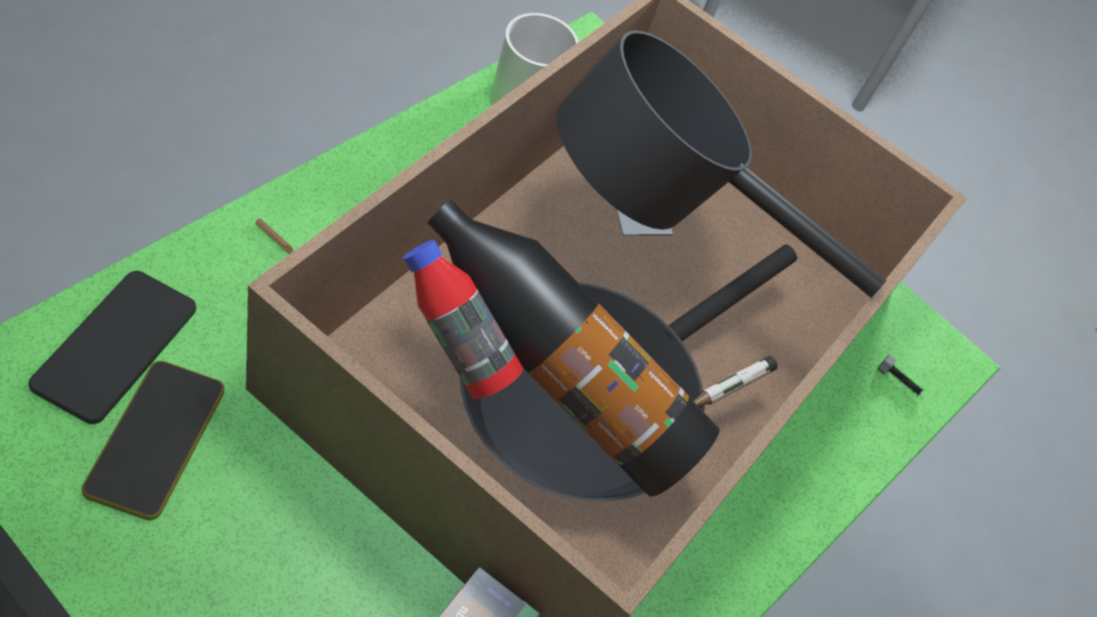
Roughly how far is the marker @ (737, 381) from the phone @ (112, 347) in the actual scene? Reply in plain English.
Looks like 58.5cm.
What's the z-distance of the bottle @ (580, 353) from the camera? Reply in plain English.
Maybe 100.0cm.
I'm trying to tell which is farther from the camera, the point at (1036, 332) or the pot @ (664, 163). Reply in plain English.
The farther one is the point at (1036, 332).
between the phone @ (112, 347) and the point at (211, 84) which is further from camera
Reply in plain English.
The point at (211, 84).
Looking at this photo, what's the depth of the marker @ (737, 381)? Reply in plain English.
The marker @ (737, 381) sits about 113.6cm away.
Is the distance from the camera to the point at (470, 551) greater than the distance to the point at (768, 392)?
no
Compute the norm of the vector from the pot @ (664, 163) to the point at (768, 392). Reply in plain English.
Roughly 29.6cm in a straight line.
